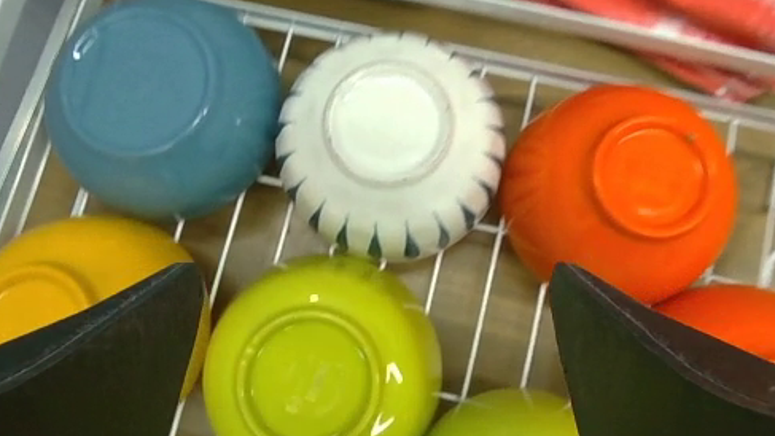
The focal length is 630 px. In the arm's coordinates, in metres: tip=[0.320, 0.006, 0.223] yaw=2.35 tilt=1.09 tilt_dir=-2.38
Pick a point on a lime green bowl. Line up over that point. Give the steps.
Lime green bowl: at (323, 363)
Spot straight below the gripper: (378, 304)
Offset right in the image ≈ -0.021 m
Offset up in the image ≈ -0.024 m
Image right, in the arm's axes = (cos(yaw), sin(yaw)) = (cos(2.35), sin(2.35)) = (-0.703, 0.711)
Image up, in the arm's axes = (-sin(yaw), cos(yaw)) = (-0.711, -0.703)
Move = offset right × image right + offset up × image up = -0.021 × (-0.703, 0.711) + (-0.024) × (-0.711, -0.703) = (0.032, 0.002) m
Goal = tip + move = (0.320, 0.006) + (0.032, 0.002) = (0.352, 0.008) m
Distance to move = √(0.032² + 0.002²) = 0.032 m
Lined up already (within 0.02 m)? 0.032 ≥ 0.02, so no
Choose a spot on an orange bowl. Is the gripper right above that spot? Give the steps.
Orange bowl: at (758, 320)
Spot straight below the gripper: (378, 304)
Offset right in the image ≈ 0.162 m
Offset up in the image ≈ -0.007 m
Image right, in the arm's axes = (cos(yaw), sin(yaw)) = (cos(2.35), sin(2.35)) = (-0.703, 0.711)
Image up, in the arm's axes = (-sin(yaw), cos(yaw)) = (-0.711, -0.703)
Move = offset right × image right + offset up × image up = 0.162 × (-0.703, 0.711) + (-0.007) × (-0.711, -0.703) = (-0.109, 0.120) m
Goal = tip + move = (0.320, 0.006) + (-0.109, 0.120) = (0.211, 0.126) m
Distance to move = √((-0.109)² + 0.120²) = 0.162 m
Lined up (within 0.02 m)? 0.162 ≥ 0.02, so no
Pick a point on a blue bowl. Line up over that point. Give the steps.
Blue bowl: at (164, 89)
Spot straight below the gripper: (378, 304)
Offset right in the image ≈ -0.096 m
Offset up in the image ≈ 0.095 m
Image right, in the arm's axes = (cos(yaw), sin(yaw)) = (cos(2.35), sin(2.35)) = (-0.703, 0.711)
Image up, in the arm's axes = (-sin(yaw), cos(yaw)) = (-0.711, -0.703)
Move = offset right × image right + offset up × image up = -0.096 × (-0.703, 0.711) + 0.095 × (-0.711, -0.703) = (0.000, -0.135) m
Goal = tip + move = (0.320, 0.006) + (0.000, -0.135) = (0.320, -0.129) m
Distance to move = √(0.000² + (-0.135)²) = 0.135 m
Lined up already (within 0.02 m)? 0.135 ≥ 0.02, so no
